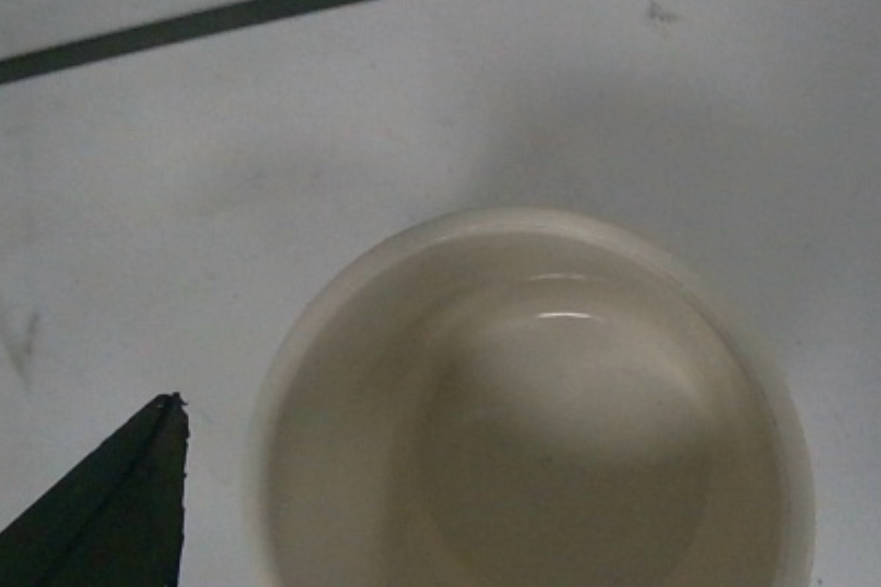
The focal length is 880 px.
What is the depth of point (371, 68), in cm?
26.4
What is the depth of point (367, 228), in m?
0.252
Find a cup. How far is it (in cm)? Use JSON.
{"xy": [533, 493], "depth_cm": 22.6}
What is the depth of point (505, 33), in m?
0.257
